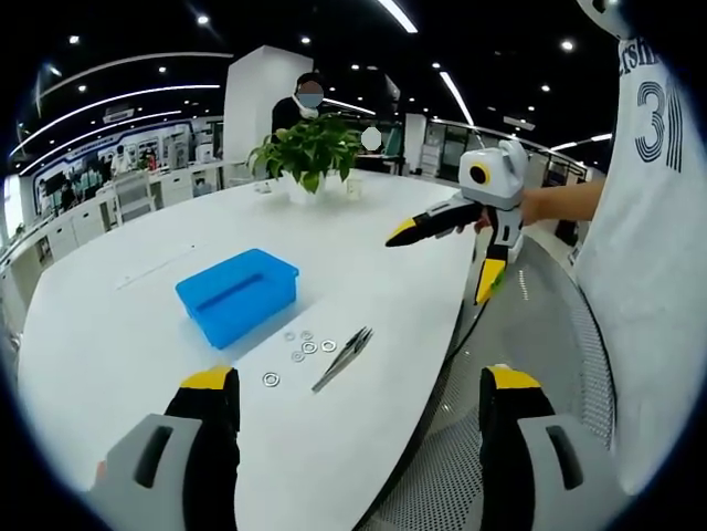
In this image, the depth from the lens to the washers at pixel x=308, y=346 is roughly 28.1 cm.
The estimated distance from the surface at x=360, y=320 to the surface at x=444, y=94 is 533.1 cm.
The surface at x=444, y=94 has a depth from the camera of 367.2 cm.
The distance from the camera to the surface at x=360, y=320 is 33.3 cm.
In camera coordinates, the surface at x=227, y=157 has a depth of 278.2 cm.
